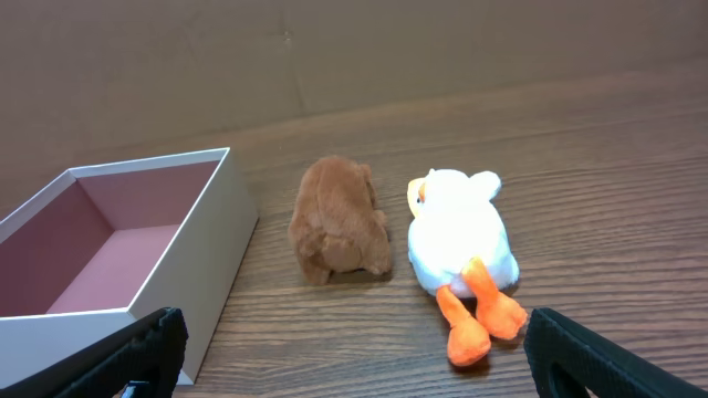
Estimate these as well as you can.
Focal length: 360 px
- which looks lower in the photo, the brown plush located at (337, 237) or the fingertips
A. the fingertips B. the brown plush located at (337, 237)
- A. the fingertips
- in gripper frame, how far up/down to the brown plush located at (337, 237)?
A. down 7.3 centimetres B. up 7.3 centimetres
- A. down 7.3 centimetres
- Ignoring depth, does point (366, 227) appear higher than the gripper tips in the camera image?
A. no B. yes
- B. yes
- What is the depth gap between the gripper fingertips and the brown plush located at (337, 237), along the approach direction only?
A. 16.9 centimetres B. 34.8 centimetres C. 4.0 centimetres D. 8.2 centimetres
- A. 16.9 centimetres
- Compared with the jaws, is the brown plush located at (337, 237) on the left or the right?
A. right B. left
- B. left
